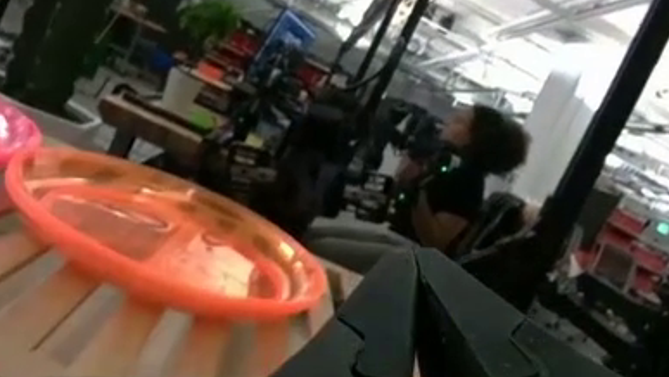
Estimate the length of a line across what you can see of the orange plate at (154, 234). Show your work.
Actual span ≈ 14.1 cm
Edges: (6, 176), (317, 301)
Apparent span = √((317 - 6)² + (301 - 176)²) = 335 px
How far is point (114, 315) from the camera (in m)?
0.196
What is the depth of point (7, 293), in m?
0.178
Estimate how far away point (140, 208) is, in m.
0.316
